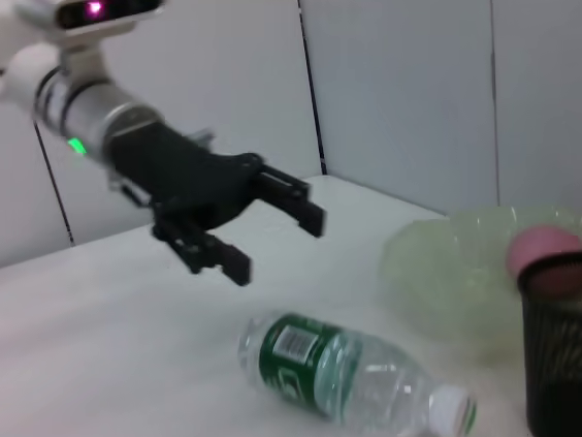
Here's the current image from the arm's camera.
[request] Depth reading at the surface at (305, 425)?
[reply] 17.5 inches
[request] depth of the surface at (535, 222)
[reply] 23.2 inches
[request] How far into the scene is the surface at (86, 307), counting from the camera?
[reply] 27.3 inches
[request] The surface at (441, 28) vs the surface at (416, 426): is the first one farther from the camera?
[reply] yes
